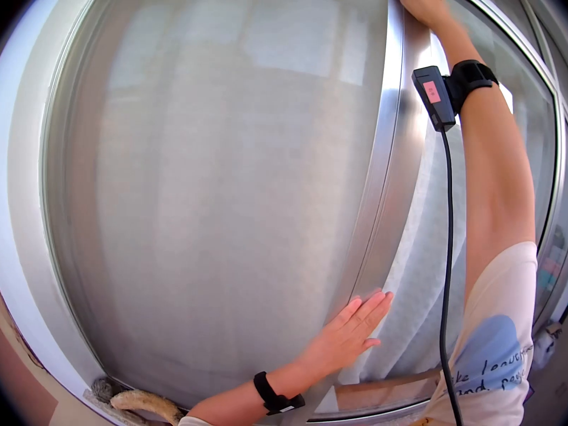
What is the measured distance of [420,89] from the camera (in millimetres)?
169

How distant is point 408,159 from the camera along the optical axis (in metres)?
0.230

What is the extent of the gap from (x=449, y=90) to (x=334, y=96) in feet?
0.852

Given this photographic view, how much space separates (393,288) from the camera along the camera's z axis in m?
0.478

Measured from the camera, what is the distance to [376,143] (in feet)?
0.753

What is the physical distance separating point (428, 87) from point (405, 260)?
41.7 cm

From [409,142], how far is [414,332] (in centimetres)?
64.6

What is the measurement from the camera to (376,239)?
0.844 ft

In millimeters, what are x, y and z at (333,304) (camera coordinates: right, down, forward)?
(70, 130, 288)

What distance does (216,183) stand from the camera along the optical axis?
0.423 m

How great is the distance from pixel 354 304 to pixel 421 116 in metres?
0.266

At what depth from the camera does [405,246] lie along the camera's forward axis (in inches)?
17.42

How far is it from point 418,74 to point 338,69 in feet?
0.793

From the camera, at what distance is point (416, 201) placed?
41.4 centimetres

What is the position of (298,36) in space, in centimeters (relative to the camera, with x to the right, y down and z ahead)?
(2.5, -35.1, 33.0)

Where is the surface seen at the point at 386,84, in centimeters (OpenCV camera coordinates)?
(12.2, -15.6, 20.9)

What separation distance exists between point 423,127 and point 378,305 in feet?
0.818

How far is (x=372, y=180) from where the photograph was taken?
0.786 feet
